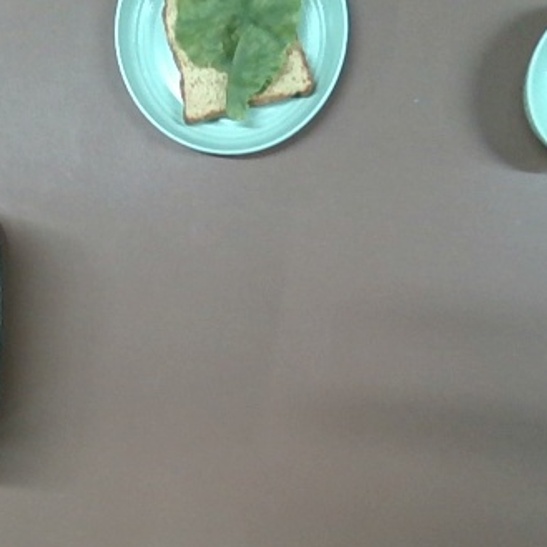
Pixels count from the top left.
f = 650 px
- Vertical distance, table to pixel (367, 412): 0.0 cm
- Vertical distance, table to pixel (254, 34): 3.4 cm
